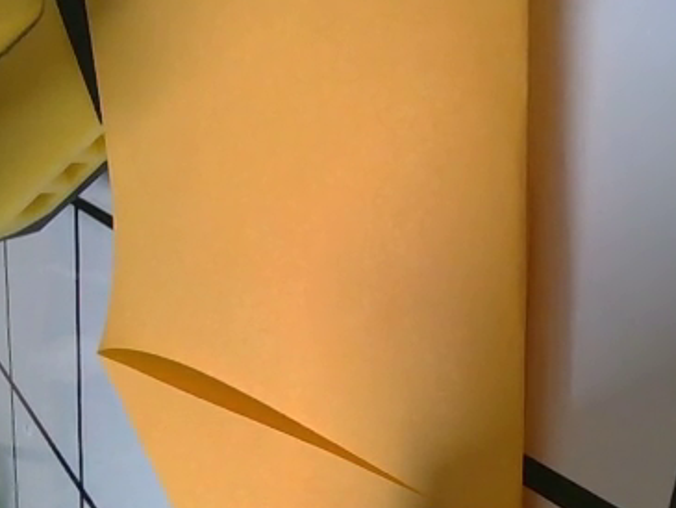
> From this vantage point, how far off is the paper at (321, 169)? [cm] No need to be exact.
That's 10cm.
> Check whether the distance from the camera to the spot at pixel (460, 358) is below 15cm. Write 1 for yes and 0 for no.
1
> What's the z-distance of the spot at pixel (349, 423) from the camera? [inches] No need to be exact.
4in.
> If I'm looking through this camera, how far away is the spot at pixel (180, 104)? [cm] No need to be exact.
12cm or so.
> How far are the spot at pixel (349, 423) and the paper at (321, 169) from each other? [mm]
They're about 36mm apart.
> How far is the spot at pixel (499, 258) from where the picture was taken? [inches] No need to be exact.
Roughly 3in.
